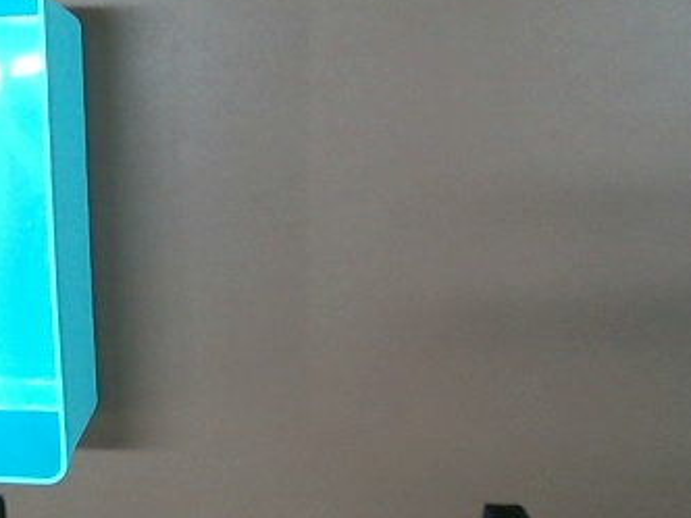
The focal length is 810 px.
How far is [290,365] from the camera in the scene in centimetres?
61.4

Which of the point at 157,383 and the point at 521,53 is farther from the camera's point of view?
the point at 157,383

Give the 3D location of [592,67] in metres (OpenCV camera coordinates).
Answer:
(0.173, -0.135, 0.576)

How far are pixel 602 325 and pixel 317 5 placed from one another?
0.314m

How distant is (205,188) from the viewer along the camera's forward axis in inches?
23.15

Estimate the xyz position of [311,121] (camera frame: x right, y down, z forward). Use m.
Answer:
(-0.025, -0.099, 0.580)

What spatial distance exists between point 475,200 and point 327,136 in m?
0.117

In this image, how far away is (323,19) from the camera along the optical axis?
567mm

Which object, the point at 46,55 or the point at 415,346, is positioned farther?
the point at 415,346

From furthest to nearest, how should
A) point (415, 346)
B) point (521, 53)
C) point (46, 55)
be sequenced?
1. point (415, 346)
2. point (521, 53)
3. point (46, 55)

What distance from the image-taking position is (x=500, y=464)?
24.85 inches

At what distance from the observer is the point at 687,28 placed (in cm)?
57.2

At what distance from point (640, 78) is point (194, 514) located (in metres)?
0.469

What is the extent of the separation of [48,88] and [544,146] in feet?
1.118

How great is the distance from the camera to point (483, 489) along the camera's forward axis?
0.635 meters

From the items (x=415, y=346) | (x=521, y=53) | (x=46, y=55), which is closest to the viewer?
(x=46, y=55)

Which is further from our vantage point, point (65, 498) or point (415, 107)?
point (65, 498)

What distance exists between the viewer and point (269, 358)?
613 millimetres

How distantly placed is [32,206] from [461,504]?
0.400m

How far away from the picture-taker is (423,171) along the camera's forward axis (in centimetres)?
58.8

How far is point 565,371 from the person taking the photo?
618 mm

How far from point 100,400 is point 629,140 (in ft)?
1.440

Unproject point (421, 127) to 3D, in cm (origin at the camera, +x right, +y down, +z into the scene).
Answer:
(5.4, -9.4, 58.2)
